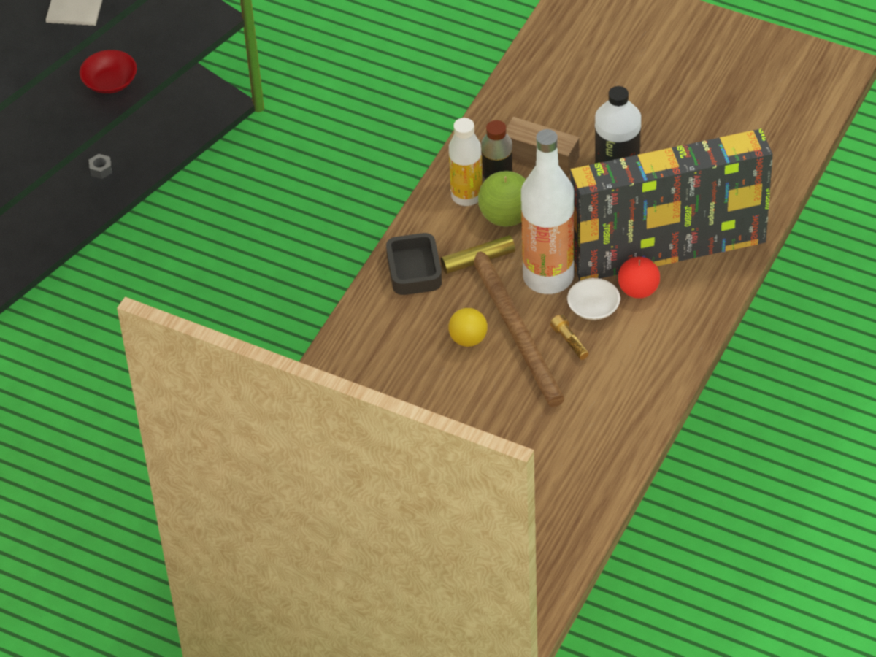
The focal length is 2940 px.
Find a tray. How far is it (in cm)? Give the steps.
Pixel: (414, 263)
Edges: (389, 268), (439, 259)
Size in pixels = √((439 − 389)² + (268 − 259)²) = 51 px
Real size ≈ 7.8 cm
Distance = focal length × real size / size in pixels = 2940 × 7.8 / 51 = 449.6 cm
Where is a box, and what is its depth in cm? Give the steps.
Pixel: (671, 204)
Edges: (573, 226), (770, 184)
Size in pixels = √((770 − 573)² + (226 − 184)²) = 201 px
Real size ≈ 29.7 cm
Distance = focal length × real size / size in pixels = 2940 × 29.7 / 201 = 434.4 cm
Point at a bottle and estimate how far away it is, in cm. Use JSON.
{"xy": [465, 163], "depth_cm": 440.8}
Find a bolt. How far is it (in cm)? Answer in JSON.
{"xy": [569, 336], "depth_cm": 428.7}
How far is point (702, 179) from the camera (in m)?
4.265
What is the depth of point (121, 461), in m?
4.960
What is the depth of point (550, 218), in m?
4.233
